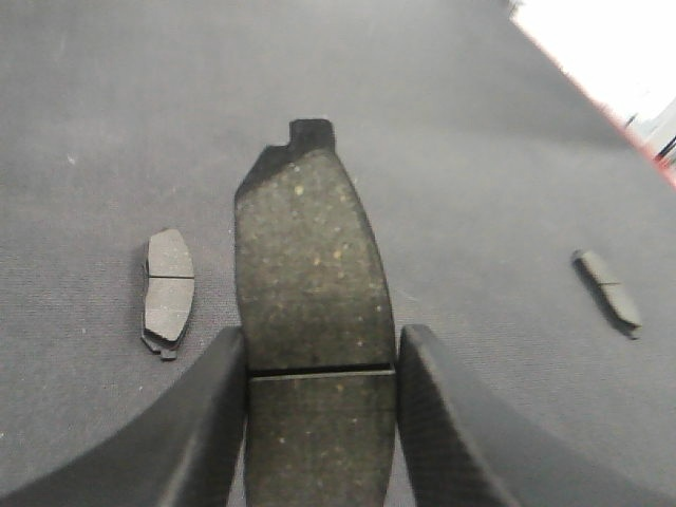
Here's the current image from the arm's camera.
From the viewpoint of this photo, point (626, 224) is 71.5 cm away.
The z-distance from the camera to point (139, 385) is 34.6 cm.
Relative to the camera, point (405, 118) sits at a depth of 70.7 cm.
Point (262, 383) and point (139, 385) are 26.6 cm apart.
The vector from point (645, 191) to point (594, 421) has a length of 48.7 cm.
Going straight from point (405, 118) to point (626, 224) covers 33.5 cm.
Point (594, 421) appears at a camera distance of 45.8 cm.
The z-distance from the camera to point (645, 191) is 80.4 cm.
